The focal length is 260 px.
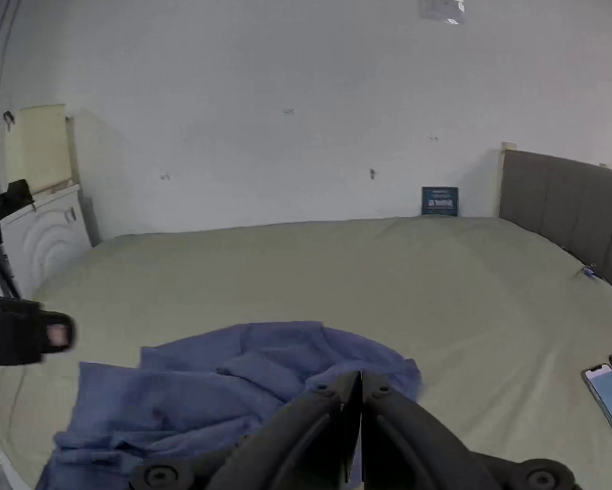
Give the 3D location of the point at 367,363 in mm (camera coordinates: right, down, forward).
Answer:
(82, 168, 340)

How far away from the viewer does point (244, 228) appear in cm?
116.9

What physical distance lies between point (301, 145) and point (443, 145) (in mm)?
604

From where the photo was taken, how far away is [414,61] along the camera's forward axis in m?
0.861

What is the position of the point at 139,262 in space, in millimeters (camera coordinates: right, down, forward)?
(-628, 56, 877)

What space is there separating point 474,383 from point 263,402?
0.950 feet

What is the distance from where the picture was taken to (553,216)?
571 millimetres

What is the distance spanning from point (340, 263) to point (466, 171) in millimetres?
783

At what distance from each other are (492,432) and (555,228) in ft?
2.360

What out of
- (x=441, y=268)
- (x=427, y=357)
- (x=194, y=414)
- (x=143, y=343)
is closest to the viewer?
(x=194, y=414)

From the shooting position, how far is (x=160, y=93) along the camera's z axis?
1.014 m

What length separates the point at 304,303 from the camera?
534mm

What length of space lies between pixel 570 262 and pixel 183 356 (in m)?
0.917

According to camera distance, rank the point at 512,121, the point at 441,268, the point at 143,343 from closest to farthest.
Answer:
the point at 143,343 < the point at 441,268 < the point at 512,121

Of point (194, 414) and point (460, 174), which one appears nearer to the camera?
point (194, 414)

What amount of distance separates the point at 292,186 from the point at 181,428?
98.7cm

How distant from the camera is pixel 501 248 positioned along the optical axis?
0.628 m

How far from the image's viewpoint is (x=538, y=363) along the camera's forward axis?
0.268 metres

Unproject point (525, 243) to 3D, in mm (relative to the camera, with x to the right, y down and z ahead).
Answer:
(664, -13, 614)

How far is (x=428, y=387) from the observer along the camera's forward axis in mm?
300

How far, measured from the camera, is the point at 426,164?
1.014m

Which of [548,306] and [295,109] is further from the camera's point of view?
[295,109]

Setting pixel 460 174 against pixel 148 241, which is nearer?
pixel 460 174
